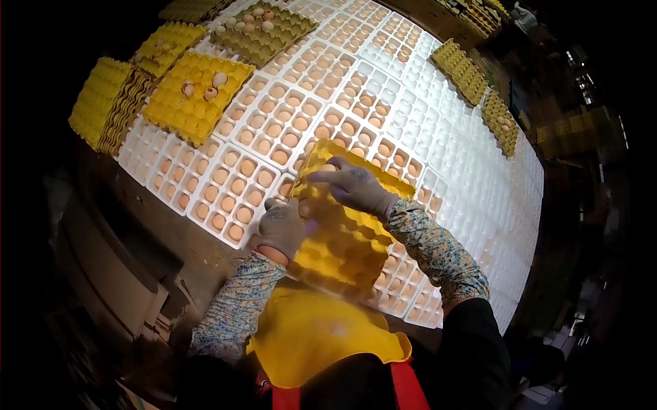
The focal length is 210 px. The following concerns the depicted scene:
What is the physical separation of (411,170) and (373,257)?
319 millimetres

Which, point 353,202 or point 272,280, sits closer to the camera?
point 272,280

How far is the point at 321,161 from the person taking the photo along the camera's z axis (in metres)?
0.482

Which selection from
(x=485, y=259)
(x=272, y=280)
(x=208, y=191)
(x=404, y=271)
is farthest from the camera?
(x=485, y=259)

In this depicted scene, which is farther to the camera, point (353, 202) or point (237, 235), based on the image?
point (237, 235)

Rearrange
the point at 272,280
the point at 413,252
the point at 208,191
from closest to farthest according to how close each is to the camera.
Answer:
1. the point at 272,280
2. the point at 413,252
3. the point at 208,191

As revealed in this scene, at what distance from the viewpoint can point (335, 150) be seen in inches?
19.59

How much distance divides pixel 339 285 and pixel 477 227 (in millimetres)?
607

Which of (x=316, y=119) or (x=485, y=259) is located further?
(x=485, y=259)

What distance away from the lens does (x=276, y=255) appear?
1.050 ft

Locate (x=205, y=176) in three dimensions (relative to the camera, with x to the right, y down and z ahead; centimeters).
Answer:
(-32.0, -6.2, 51.5)

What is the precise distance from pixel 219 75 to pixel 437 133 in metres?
0.753

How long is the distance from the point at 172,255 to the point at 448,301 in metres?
1.614

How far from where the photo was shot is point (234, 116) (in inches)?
22.54

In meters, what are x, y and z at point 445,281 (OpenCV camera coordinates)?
(0.216, 0.145, 0.302)

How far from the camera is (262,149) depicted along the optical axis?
570 millimetres

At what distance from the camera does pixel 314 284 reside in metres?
0.553

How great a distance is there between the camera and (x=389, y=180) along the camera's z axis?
20.97 inches

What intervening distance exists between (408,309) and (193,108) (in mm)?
925

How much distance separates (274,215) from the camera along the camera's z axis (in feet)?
1.205

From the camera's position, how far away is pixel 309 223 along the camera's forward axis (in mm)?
433

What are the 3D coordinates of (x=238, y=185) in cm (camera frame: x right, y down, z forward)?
(-23.4, -3.9, 55.9)

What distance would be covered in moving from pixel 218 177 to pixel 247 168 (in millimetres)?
89
